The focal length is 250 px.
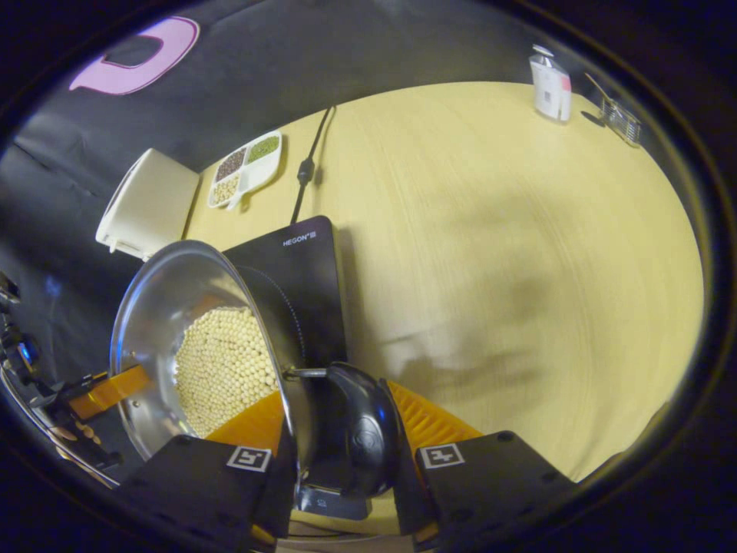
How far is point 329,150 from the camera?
1.031ft

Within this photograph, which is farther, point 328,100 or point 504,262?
point 328,100

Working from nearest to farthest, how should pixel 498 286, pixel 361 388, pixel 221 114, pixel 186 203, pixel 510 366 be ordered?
pixel 361 388, pixel 510 366, pixel 498 286, pixel 221 114, pixel 186 203

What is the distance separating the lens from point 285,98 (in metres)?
0.317

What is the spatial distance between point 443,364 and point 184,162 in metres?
0.614

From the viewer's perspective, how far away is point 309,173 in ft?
0.892

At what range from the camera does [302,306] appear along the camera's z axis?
0.196 m

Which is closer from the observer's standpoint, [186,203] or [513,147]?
[513,147]

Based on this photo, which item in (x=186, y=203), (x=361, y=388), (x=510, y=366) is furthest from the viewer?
(x=186, y=203)

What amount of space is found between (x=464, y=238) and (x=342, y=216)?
0.446 feet

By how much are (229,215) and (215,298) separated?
0.198 meters

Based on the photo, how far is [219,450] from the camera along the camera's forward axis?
0.054m

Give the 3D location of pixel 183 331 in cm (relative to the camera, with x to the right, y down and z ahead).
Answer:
(-21.3, 7.2, 22.0)

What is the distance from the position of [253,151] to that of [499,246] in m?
0.413

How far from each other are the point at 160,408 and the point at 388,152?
466mm

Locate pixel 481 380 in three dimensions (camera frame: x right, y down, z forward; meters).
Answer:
(0.101, 0.100, 0.180)

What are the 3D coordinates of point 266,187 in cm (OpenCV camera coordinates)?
(-15.1, -15.4, 32.7)

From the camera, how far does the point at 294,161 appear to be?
32.8 centimetres

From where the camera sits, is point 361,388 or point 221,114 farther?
point 221,114

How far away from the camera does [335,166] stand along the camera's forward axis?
0.984 ft

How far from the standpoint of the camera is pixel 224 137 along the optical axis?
355 millimetres

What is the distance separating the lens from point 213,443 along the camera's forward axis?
0.057 metres

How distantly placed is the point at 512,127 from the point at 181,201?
0.582m
